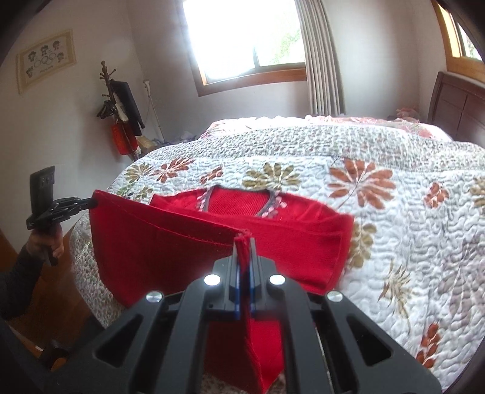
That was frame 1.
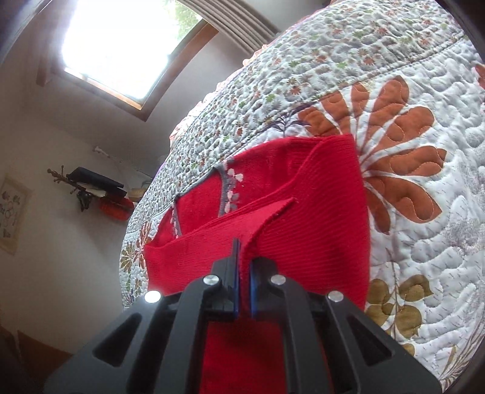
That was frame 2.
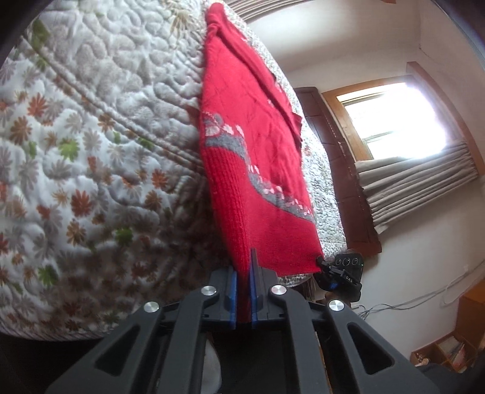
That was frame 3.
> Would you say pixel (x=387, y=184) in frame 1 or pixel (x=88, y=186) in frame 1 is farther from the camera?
Pixel (x=88, y=186) in frame 1.
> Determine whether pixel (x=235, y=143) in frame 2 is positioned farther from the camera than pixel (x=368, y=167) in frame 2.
Yes.
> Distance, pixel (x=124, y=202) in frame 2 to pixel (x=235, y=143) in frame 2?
About 2.31 m.
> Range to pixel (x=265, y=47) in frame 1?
About 1.56 m.
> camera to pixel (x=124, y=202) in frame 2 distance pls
About 2.00 m.
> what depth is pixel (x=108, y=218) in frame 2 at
About 2.01 m.
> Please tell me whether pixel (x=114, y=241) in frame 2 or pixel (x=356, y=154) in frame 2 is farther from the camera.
Pixel (x=114, y=241) in frame 2.
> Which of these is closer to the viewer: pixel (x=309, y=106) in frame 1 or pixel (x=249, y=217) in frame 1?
Pixel (x=249, y=217) in frame 1.
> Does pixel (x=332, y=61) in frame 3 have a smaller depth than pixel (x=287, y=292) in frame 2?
No.
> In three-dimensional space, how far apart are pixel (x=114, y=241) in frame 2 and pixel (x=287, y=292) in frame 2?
About 2.67 m.
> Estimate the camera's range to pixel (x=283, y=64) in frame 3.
About 1.81 m.
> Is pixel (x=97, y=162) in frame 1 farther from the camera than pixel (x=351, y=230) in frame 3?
Yes.
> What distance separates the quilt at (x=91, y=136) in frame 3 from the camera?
About 0.08 m.
